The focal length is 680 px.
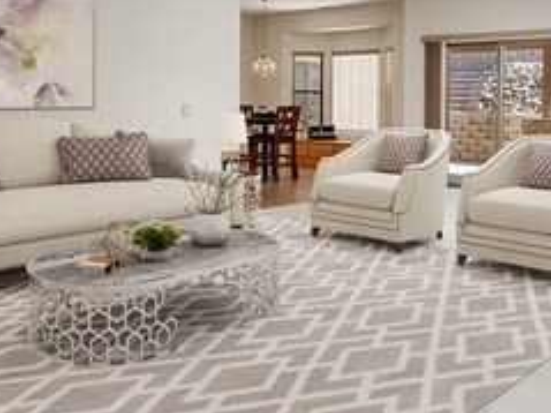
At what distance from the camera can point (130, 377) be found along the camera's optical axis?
9.88 ft

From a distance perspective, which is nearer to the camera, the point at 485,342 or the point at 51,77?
the point at 485,342

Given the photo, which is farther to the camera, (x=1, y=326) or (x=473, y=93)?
(x=473, y=93)

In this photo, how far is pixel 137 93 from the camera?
5.96 m

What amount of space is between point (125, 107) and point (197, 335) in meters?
2.99

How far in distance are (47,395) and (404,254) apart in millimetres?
2916

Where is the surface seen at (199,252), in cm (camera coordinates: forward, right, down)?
(359, -39, 22)

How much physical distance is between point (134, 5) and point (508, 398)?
4.46 meters

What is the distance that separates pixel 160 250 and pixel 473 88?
20.9 feet

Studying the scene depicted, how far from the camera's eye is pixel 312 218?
5.58m

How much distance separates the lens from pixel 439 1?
849 cm

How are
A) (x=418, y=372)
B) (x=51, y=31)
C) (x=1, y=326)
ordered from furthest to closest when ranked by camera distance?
(x=51, y=31), (x=1, y=326), (x=418, y=372)

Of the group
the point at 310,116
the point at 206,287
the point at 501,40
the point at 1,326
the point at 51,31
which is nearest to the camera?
the point at 1,326

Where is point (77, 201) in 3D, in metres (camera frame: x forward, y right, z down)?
(4.45, -1.27, -0.05)

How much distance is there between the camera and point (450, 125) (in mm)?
8853

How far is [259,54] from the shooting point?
39.0 ft

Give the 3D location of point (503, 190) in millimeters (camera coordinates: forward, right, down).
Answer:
(4771, 1610, -131)

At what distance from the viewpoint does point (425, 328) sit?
3.57 m

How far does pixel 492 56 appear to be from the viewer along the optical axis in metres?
8.40

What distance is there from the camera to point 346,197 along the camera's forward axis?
5.30 m

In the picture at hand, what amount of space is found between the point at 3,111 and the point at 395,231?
3063 millimetres

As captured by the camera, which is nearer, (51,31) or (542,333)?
(542,333)

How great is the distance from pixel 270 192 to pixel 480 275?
403cm
